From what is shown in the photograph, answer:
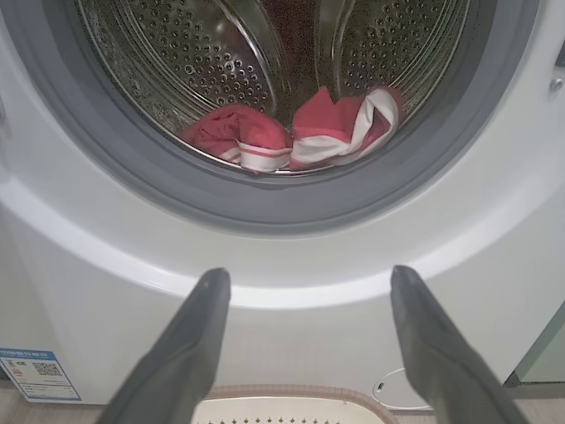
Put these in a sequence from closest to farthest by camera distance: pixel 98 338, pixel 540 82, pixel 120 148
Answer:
pixel 540 82 → pixel 120 148 → pixel 98 338

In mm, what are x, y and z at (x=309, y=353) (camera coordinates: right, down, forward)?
(31, 160, 446)

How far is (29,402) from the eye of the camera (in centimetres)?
57.0

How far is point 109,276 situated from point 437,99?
0.327m

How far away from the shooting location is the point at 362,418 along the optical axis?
415 mm

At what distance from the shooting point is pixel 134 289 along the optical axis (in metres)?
0.395

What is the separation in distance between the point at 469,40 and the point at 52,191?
0.349m

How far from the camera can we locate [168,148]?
1.275 feet

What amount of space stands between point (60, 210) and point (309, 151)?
0.229 meters

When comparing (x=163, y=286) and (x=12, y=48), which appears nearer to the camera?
(x=12, y=48)

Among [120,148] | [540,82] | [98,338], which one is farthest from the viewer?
[98,338]

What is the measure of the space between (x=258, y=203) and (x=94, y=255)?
15.4 centimetres

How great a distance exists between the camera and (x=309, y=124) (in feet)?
1.354

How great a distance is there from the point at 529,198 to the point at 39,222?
41.2 cm

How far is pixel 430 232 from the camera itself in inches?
14.29

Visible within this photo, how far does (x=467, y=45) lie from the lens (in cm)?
29.6

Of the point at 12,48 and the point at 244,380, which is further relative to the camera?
the point at 244,380

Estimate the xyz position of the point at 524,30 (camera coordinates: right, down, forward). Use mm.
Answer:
(161, -122, 267)

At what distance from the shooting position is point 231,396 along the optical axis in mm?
420

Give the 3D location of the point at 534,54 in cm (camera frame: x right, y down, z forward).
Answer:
(17.5, -11.0, 27.6)

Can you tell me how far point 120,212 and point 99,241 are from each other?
0.039 m

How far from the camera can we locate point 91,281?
0.393 m

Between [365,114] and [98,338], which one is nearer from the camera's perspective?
[365,114]
